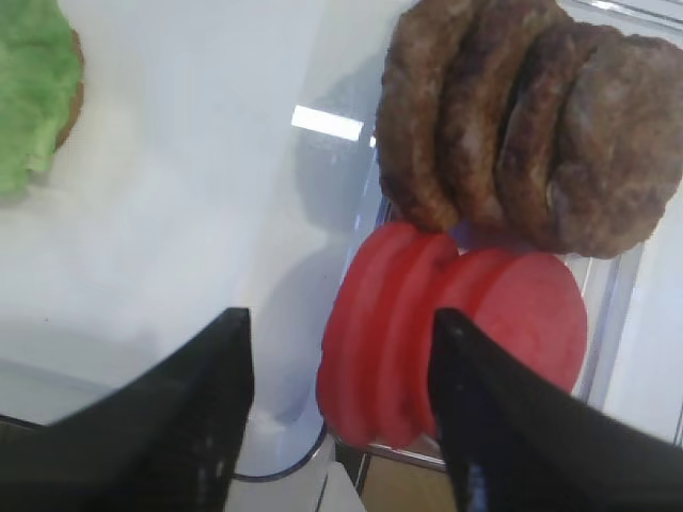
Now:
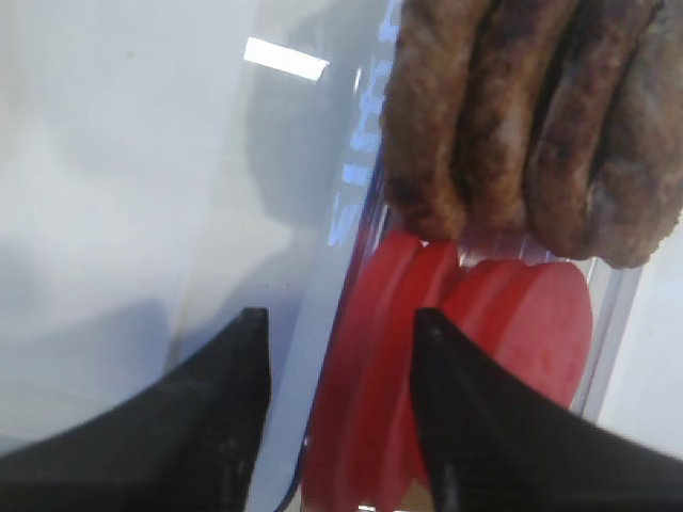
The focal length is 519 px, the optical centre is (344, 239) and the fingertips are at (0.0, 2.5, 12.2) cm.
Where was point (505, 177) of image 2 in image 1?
[473, 176]
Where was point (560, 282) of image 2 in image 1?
[542, 268]
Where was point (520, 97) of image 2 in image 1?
[477, 116]
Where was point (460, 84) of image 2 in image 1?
[429, 108]
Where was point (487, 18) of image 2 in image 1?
[451, 64]
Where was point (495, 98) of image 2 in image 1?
[457, 117]
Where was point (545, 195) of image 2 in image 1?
[511, 192]
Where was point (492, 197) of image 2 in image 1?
[468, 193]
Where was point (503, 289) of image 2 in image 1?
[486, 269]
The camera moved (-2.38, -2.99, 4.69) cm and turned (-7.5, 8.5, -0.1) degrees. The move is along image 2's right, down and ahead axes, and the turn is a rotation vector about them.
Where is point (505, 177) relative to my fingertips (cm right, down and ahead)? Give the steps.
Same point in image 1: (473, 176)
Lens distortion: small
Corrected for the turn = (473, 176) rotated by (7.5, -8.5, 0.1) degrees = (396, 108)
Disparity in x = 396 - 505 = -109 px
Pixels from centre = 396 - 344 = 52 px
Depth = (focal length × move right - pixels from centre × move ahead) / disparity = (519 × (-2.38) - 52 × 4.69) / (-109) = (-1235.22 - 243.88) / (-109) = -1479.1 / (-109) = 13.6 cm
Right of the camera = (x - centre x) × depth / focal length = (505 - 344) × 13.6 / 519 = 4.2 cm
Down from the camera = (y - centre y) × depth / focal length = (177 - 239) × 13.6 / 519 = -1.6 cm
From the fingertips = (right, down, depth) - fingertips = (4.2, -1.6, 13.6) - (0.0, 2.5, 12.2) = (4.2, -4.1, 1.4) cm
Is that point where the fingertips would close? no
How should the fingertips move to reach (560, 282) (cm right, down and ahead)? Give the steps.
Same point in image 1: (542, 268)
Lens distortion: small
Corrected for the turn = (542, 268) rotated by (7.5, -8.5, 0.1) degrees = (458, 200)
Disparity in x = 458 - 560 = -102 px
Pixels from centre = 458 - 344 = 114 px
Depth = (focal length × move right - pixels from centre × move ahead) / disparity = (519 × (-2.38) - 114 × 4.69) / (-102) = (-1235.22 - 534.66) / (-102) = -1769.88 / (-102) = 17.4 cm
Right of the camera = (x - centre x) × depth / focal length = (560 - 344) × 17.4 / 519 = 7.2 cm
Down from the camera = (y - centre y) × depth / focal length = (282 - 239) × 17.4 / 519 = 1.4 cm
From the fingertips = (right, down, depth) - fingertips = (7.2, 1.4, 17.4) - (0.0, 2.5, 12.2) = (7.2, -1.1, 5.2) cm
Is that point where the fingertips would close? no
